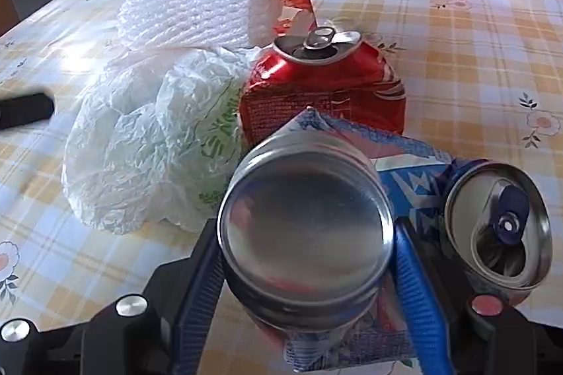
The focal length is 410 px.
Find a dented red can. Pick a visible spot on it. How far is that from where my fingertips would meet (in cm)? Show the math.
Where the fingertips would meet: pixel (312, 240), depth: about 12.9 cm
Dented red can: pixel (328, 70), depth: about 21.4 cm
Forward = object depth - fingertip depth = 21.4 - 12.9 = 8.5 cm
Right of the fingertips: about 0.9 cm
Down from the fingertips: about -6.7 cm
Straight-line distance = sqrt(forward^2 + right^2 + down^2) = sqrt(8.5^2 + 0.9^2 + (-6.7)^2) = 10.9 cm
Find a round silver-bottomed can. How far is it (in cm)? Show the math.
Position in the image: (306, 210)
Edge pixels: (240, 164), (371, 303)
Apparent size = sqrt((371 - 240)^2 + (303 - 164)^2) = 191 px
Physical size: about 5.4 cm
Depth = focal length * physical size / apparent size = 410 * 5.4 / 191 = 11.6 cm
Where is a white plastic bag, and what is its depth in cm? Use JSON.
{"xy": [155, 138], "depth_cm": 24.4}
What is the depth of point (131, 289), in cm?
22.0
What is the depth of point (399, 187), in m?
0.133
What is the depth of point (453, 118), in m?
0.308
